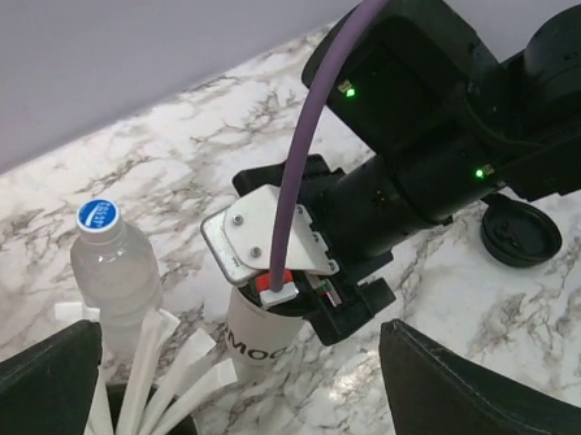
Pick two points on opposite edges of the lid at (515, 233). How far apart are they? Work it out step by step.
Real size ~ 9.3 cm
Opposite edges: (481, 222), (559, 248)
Size in pixels = sqrt((559 - 481)**2 + (248 - 222)**2) = 82 px
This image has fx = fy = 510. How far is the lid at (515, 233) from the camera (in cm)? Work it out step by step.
Depth = focal length * real size / size in pixels = 510 * 9.3 / 82 = 57.8 cm
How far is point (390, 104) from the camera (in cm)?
25.4
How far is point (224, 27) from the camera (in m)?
0.689
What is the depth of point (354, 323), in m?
0.329
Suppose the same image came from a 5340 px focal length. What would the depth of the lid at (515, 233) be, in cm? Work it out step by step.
Depth = focal length * real size / size in pixels = 5340 * 9.3 / 82 = 605.6 cm
